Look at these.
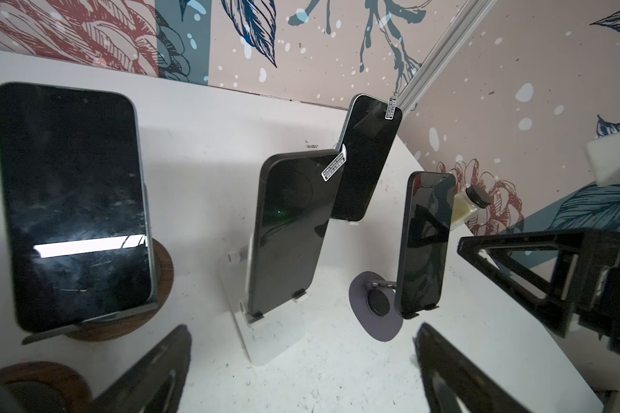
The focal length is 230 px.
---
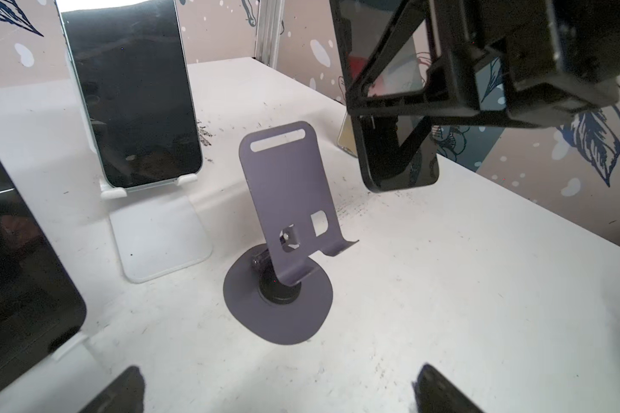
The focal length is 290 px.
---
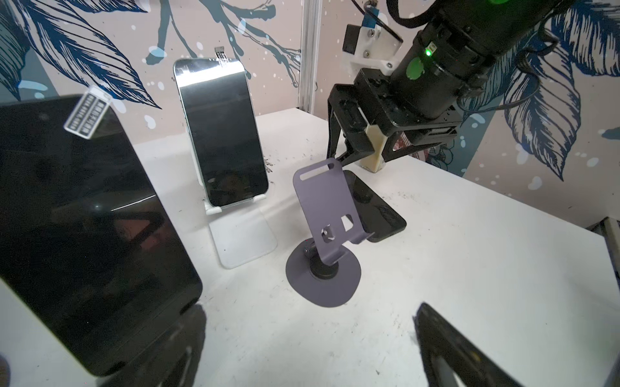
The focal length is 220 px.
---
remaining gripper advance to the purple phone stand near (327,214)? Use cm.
11.0
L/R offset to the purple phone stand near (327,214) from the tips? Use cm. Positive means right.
+1.9
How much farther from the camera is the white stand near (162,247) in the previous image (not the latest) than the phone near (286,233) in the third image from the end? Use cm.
5.0
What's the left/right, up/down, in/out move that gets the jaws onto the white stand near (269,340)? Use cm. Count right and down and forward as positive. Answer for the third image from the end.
(-3.1, +13.8, +9.3)
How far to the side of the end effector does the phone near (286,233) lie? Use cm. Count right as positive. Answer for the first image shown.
-1.0
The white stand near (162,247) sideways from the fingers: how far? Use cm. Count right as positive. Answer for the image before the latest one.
-8.9
